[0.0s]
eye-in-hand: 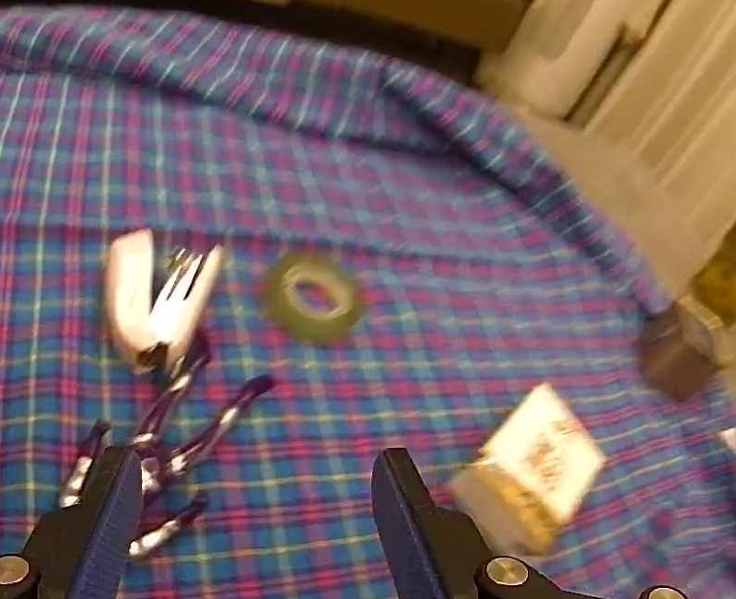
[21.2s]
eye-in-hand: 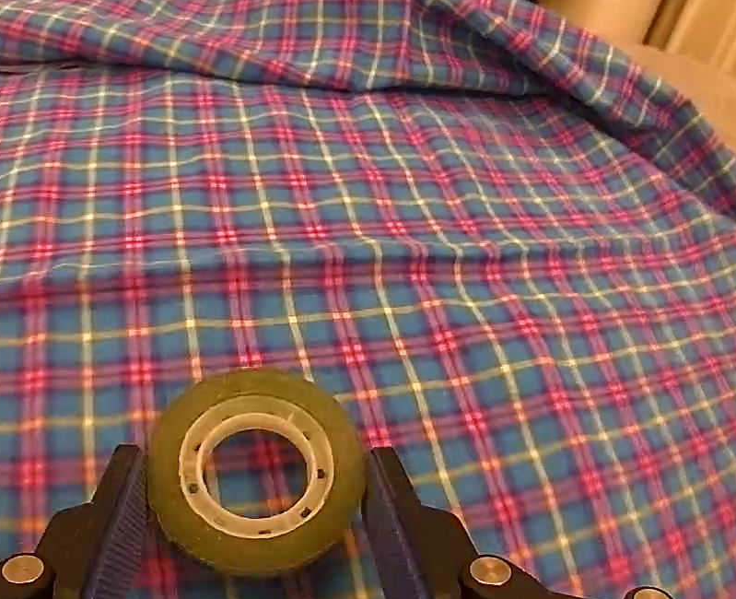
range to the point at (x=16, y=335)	137 mm.
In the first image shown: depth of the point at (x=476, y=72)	1825 mm.
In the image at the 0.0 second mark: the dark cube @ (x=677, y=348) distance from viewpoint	346 mm.
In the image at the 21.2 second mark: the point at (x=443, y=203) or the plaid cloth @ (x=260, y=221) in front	The plaid cloth @ (x=260, y=221).
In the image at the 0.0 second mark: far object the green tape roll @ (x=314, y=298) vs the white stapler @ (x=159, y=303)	The green tape roll.
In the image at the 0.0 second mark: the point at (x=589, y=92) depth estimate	1881 mm.
